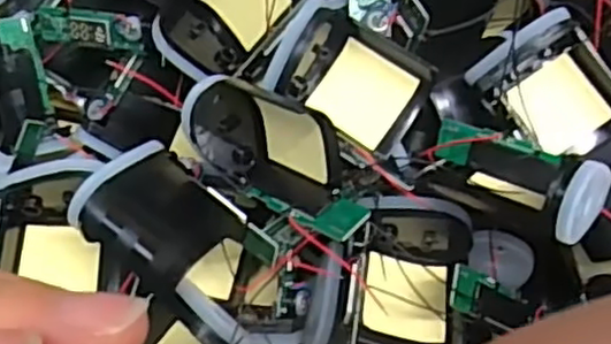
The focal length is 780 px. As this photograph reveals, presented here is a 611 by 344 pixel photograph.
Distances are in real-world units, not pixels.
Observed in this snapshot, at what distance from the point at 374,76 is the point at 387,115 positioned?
0.041ft

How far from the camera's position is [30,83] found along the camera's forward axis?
300 millimetres

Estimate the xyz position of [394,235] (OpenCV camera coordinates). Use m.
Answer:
(0.027, 0.019, 0.240)

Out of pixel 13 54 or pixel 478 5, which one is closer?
pixel 478 5

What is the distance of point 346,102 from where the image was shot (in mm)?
235

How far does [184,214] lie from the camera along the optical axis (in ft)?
0.717

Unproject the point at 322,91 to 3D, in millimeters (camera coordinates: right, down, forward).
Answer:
(5, -24, 237)

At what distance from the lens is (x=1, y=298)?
0.095 m

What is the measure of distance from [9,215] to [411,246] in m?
0.122

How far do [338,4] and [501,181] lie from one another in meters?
0.073

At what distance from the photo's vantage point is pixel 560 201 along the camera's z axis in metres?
0.200

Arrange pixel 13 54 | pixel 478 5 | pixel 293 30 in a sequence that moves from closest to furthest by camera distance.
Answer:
pixel 293 30
pixel 478 5
pixel 13 54

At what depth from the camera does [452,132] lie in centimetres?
24.6

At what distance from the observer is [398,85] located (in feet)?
0.762

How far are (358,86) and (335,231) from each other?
0.052 metres

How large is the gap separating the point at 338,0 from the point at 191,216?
0.082 m

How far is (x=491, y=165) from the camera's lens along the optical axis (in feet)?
0.783

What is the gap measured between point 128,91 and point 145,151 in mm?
52

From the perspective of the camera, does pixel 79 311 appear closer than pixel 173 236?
Yes

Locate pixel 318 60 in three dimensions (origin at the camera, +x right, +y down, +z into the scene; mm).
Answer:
(4, -34, 237)

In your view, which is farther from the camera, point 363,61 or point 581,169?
point 363,61

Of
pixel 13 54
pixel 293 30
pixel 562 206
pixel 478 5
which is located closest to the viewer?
pixel 562 206

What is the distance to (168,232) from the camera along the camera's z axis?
0.211m
